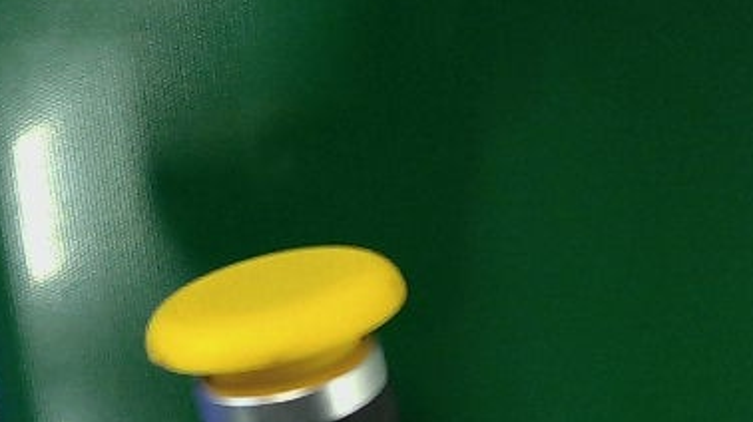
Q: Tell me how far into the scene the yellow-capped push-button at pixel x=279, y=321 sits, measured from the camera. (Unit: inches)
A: ~5.6 in
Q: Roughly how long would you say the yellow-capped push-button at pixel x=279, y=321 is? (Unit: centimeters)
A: ~4.3 cm
